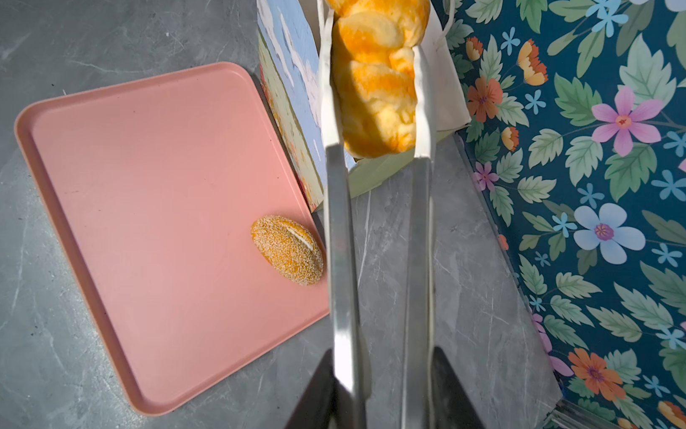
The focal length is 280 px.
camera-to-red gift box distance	No red gift box visible
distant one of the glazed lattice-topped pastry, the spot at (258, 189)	The spot at (258, 189)
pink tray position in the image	(154, 218)
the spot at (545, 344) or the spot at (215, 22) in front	The spot at (215, 22)
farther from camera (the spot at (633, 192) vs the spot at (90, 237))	The spot at (90, 237)
